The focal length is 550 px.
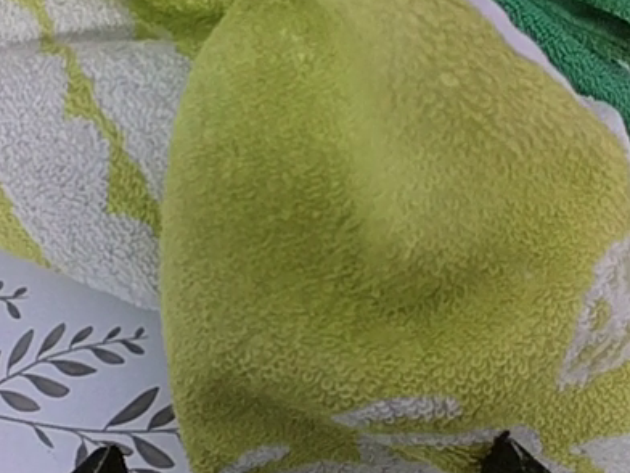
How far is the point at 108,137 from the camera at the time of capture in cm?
9.9

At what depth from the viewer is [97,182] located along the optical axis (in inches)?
3.88

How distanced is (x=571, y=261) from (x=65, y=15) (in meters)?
0.117

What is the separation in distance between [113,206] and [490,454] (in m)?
0.084

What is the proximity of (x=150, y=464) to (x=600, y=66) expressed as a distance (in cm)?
14.9

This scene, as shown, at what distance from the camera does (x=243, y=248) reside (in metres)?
0.089

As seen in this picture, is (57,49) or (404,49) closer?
(404,49)

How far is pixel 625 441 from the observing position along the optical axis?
98 millimetres

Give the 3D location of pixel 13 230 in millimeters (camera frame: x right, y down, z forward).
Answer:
(-60, 0, 98)

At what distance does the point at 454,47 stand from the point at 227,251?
1.92 inches

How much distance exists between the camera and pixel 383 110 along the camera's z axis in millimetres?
84

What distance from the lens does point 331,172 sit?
0.287 feet

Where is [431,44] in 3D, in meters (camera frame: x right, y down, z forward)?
(0.018, -0.029, 0.079)

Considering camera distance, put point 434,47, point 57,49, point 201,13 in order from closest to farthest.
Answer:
1. point 434,47
2. point 57,49
3. point 201,13

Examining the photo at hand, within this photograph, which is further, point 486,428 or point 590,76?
point 590,76

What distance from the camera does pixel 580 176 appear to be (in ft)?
0.272

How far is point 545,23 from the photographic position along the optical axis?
0.120 metres

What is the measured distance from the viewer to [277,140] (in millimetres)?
89

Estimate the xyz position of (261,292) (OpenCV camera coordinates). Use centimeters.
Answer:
(-0.9, 0.9, 8.8)

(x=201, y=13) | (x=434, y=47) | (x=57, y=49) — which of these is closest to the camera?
(x=434, y=47)

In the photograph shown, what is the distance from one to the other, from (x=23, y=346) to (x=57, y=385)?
0.012m

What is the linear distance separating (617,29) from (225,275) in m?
0.115
